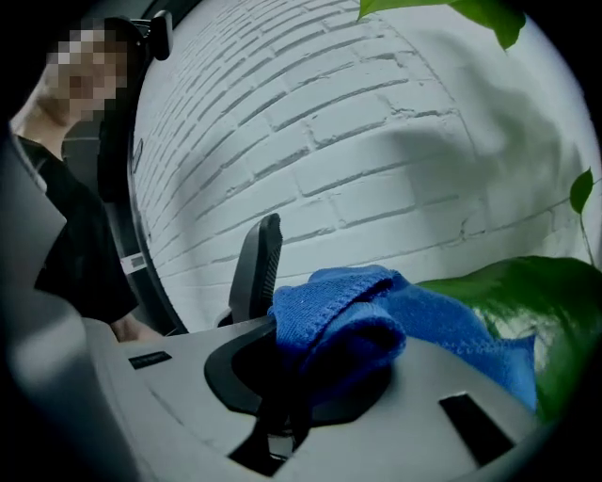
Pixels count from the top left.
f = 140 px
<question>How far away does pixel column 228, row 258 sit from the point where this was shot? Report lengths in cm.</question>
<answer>35.5 centimetres</answer>
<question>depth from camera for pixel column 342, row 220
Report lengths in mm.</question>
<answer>225 millimetres</answer>
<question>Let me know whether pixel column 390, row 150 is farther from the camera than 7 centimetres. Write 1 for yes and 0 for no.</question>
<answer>1</answer>
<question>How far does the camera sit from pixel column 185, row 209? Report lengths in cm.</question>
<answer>38.4 centimetres</answer>
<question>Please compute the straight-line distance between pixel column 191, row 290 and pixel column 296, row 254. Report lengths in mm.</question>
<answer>587 millimetres</answer>
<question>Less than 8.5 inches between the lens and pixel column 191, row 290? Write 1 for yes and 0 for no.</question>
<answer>0</answer>
